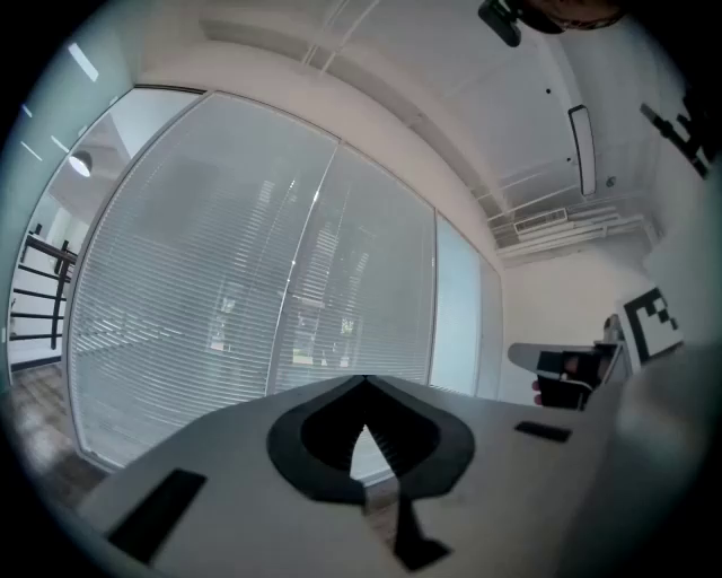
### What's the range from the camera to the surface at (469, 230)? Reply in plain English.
That's 7.3 ft.

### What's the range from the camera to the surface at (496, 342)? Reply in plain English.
That's 7.9 ft.

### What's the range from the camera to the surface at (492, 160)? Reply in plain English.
That's 6.3 ft.

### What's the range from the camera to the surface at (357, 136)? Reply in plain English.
That's 4.2 ft.

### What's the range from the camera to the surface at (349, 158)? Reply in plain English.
That's 3.9 ft.

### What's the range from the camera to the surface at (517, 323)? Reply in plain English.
That's 8.5 ft.

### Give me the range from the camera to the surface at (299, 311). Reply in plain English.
Its depth is about 2.8 ft.

